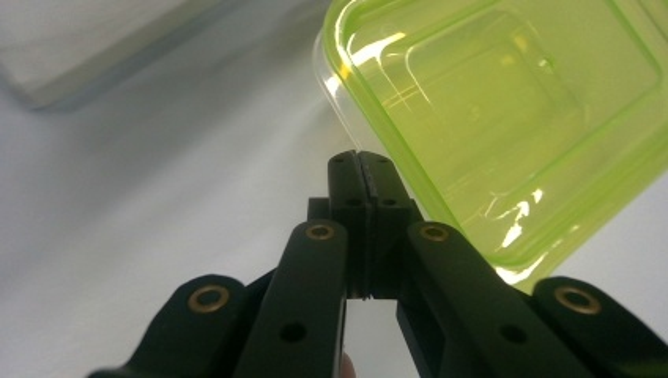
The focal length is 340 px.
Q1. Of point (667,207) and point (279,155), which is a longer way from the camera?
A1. point (667,207)

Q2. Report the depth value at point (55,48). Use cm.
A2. 12.3

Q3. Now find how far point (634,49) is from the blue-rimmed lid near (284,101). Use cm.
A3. Blue-rimmed lid not visible.

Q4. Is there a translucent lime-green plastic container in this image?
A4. Yes.

